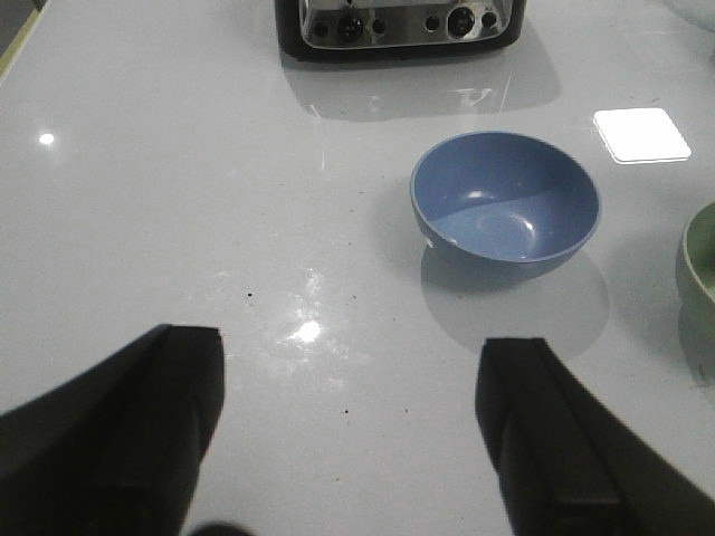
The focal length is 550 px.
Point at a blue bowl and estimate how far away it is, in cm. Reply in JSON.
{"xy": [505, 206], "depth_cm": 45.3}
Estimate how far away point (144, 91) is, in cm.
58.3
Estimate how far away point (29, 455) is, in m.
0.067
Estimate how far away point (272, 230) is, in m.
0.450
